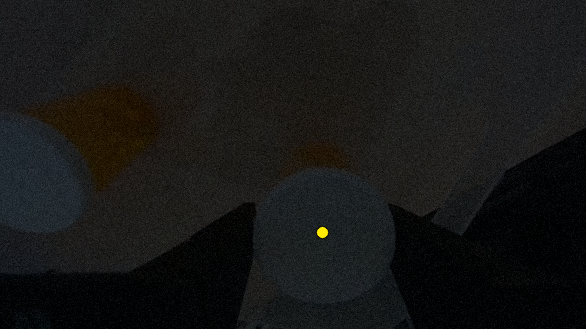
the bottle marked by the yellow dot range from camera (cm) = 9.0
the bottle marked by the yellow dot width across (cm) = 4.4
